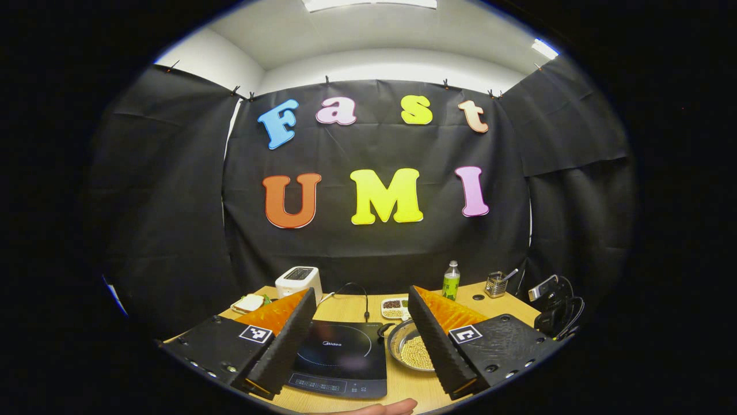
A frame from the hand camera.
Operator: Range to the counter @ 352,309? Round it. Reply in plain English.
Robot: 59 cm.
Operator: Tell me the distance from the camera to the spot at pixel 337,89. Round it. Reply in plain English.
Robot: Roughly 88 cm.
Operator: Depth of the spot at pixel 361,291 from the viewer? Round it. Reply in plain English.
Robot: Around 79 cm.
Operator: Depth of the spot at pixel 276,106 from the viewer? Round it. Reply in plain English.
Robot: 84 cm from the camera.
